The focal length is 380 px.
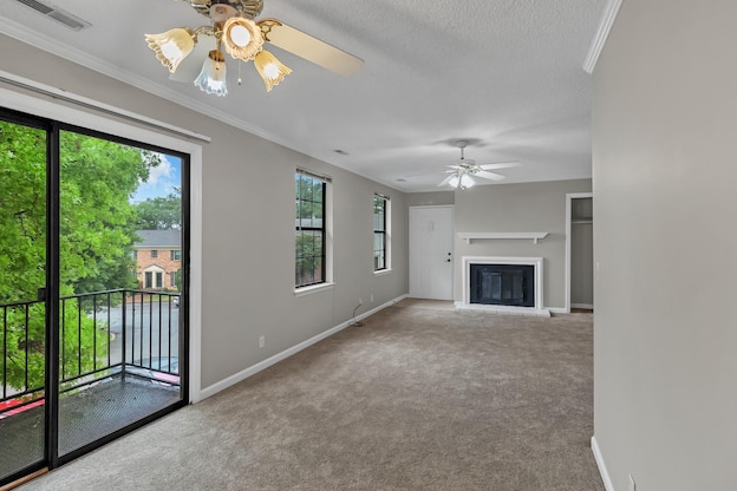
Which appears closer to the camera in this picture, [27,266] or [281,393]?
[27,266]

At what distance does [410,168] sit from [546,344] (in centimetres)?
307

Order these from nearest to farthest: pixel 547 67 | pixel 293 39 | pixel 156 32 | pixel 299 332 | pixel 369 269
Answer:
pixel 293 39, pixel 156 32, pixel 547 67, pixel 299 332, pixel 369 269

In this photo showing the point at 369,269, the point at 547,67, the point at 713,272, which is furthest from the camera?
the point at 369,269

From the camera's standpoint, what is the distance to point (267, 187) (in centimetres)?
394

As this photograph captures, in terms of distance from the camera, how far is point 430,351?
14.8 ft

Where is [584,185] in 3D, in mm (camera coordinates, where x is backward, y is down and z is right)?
(-6573, -1032, 3733)

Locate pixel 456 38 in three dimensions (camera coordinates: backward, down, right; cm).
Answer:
(-205, -112, 48)

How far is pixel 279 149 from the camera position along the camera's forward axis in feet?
13.6

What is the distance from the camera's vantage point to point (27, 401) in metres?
2.45

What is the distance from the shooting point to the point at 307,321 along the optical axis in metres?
4.69

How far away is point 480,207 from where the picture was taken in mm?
7243

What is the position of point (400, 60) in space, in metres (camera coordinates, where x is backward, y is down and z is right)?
(-2.31, -1.13, 0.20)

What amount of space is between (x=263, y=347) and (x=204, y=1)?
323 centimetres

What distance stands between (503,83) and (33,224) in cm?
308

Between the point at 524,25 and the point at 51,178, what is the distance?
2759 millimetres

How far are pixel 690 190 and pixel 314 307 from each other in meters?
4.22

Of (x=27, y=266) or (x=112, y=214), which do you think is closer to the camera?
(x=27, y=266)

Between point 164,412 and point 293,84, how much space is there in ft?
8.69

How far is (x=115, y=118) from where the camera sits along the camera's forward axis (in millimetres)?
2449

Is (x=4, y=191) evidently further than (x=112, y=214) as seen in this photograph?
No

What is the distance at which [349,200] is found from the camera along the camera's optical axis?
18.7ft

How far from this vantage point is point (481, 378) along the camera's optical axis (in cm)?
365
